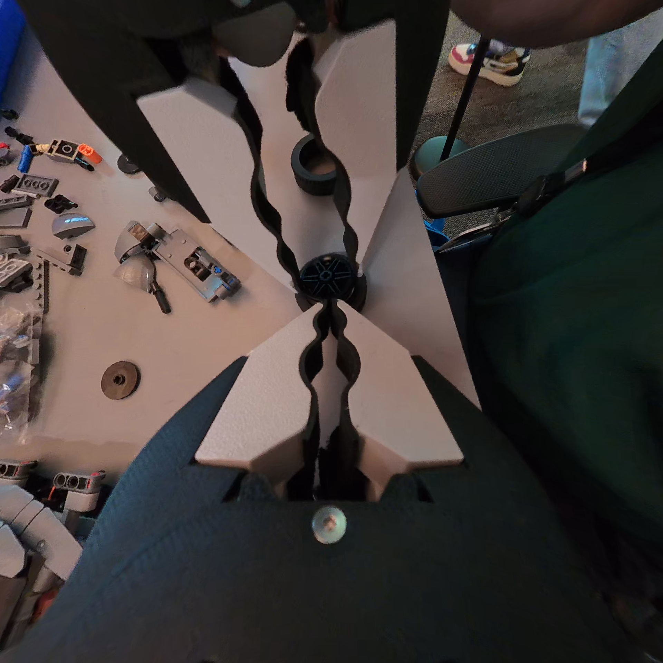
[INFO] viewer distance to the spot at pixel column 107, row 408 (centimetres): 17.3
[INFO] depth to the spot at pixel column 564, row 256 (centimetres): 18.5
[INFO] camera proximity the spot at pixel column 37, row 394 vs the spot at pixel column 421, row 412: spot at pixel column 421, row 412
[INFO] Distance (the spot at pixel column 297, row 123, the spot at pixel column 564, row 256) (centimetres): 21.2
